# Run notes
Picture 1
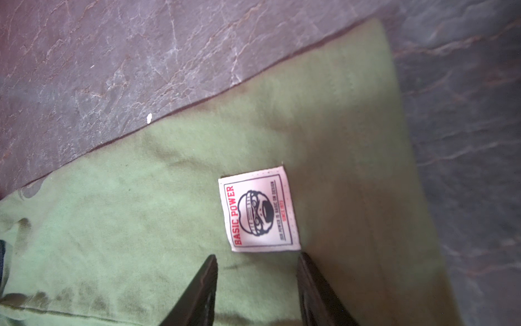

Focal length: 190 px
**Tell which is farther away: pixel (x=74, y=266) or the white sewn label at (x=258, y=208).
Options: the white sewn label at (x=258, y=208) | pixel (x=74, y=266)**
pixel (x=74, y=266)

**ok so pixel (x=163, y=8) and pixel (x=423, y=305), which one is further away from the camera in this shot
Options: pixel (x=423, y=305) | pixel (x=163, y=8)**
pixel (x=163, y=8)

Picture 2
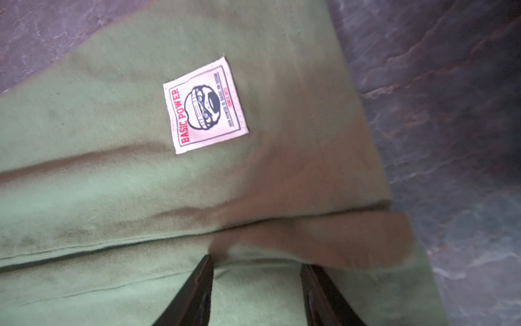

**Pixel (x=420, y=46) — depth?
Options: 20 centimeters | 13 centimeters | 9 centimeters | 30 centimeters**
9 centimeters

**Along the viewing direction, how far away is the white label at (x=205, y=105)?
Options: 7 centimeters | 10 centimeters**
10 centimeters

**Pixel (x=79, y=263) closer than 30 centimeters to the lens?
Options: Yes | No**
Yes

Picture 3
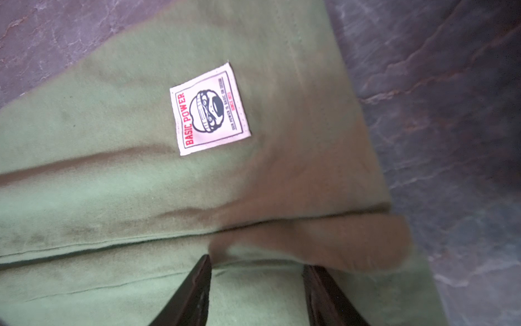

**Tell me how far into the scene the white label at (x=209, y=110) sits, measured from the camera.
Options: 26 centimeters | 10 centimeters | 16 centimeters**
10 centimeters

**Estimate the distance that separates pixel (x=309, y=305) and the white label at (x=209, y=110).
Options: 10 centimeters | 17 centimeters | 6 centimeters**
10 centimeters

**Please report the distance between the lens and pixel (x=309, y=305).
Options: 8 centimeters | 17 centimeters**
8 centimeters

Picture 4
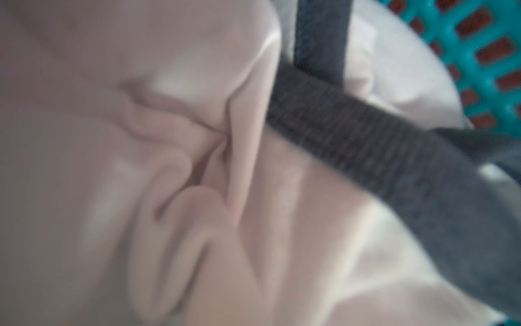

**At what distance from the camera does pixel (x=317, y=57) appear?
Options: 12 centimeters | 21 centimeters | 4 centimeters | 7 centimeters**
7 centimeters

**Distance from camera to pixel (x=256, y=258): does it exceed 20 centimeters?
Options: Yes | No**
No

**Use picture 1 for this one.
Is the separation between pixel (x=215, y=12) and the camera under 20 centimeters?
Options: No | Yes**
Yes

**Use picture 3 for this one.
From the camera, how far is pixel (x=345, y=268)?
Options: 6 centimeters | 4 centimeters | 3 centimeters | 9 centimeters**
9 centimeters

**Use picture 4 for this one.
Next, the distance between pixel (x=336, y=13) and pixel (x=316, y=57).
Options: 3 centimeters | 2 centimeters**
2 centimeters

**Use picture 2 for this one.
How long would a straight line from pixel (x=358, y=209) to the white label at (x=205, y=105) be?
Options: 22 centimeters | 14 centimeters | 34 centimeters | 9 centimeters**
9 centimeters

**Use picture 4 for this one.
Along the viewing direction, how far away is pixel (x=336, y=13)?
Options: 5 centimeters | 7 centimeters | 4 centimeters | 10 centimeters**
7 centimeters

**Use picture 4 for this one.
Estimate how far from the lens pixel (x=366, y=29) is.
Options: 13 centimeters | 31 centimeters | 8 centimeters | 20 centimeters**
8 centimeters

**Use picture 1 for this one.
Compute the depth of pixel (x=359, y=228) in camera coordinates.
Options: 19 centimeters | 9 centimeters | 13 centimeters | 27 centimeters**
9 centimeters

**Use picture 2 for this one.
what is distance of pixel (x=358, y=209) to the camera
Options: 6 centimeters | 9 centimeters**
9 centimeters

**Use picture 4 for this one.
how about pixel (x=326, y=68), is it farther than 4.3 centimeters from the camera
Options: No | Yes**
Yes

